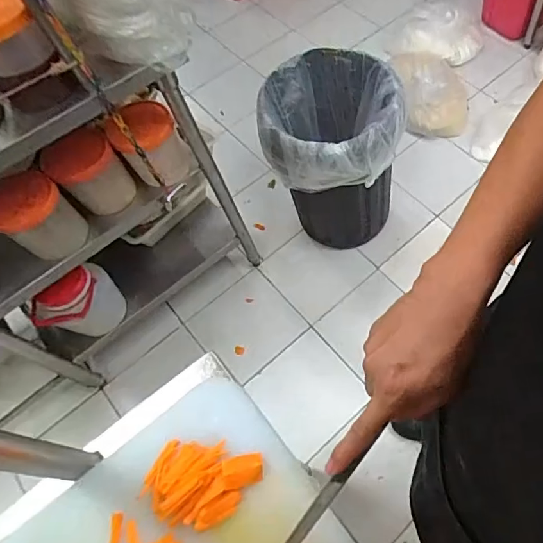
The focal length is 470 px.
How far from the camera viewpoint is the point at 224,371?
62.2cm

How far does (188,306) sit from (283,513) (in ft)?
3.885

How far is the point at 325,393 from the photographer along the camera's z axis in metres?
1.498

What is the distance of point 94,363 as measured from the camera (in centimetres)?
153.9

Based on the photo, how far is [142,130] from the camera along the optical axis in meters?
1.099

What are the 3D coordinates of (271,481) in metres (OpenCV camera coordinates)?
(0.006, 0.222, 0.520)

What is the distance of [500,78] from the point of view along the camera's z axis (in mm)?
1924

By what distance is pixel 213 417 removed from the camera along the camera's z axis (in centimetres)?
56.5

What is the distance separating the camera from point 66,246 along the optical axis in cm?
123.4

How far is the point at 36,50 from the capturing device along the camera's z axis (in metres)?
0.834

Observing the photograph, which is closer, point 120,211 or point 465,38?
point 120,211

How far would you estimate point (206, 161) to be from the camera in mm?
1250

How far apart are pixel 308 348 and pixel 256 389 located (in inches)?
7.94

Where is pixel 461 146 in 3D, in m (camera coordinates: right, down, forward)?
(0.776, -0.509, 1.774)

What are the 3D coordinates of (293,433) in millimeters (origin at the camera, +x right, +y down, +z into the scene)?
(80, 478, 1435)

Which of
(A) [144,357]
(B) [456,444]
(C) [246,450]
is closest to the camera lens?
(B) [456,444]

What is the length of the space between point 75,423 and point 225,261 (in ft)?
2.168

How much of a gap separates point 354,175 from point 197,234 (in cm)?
60.4

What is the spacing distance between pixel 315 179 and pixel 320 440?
0.769m

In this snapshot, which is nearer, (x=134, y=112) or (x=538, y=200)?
(x=538, y=200)

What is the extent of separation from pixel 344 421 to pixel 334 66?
1.061 m

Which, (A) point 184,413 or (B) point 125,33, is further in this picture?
(B) point 125,33

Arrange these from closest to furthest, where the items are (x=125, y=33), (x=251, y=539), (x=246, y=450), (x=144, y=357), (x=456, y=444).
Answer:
(x=456, y=444)
(x=251, y=539)
(x=246, y=450)
(x=125, y=33)
(x=144, y=357)
